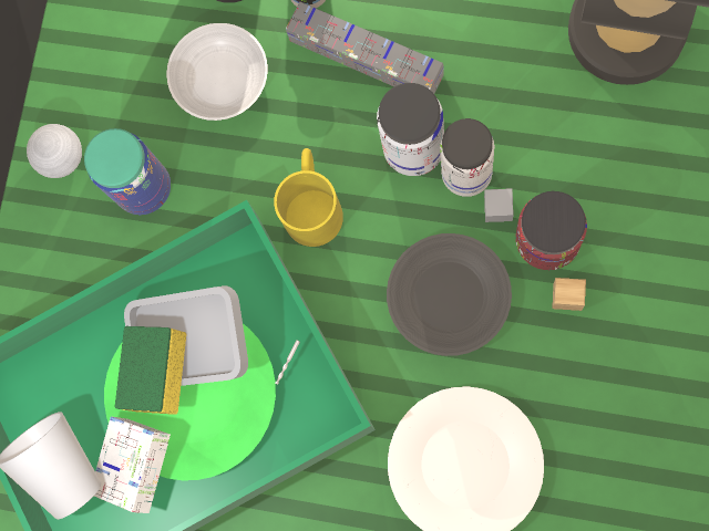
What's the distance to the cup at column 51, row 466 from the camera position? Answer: roughly 1.38 m
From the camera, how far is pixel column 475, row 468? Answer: roughly 1.47 m
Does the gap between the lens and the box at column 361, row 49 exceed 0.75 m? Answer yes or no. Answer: yes
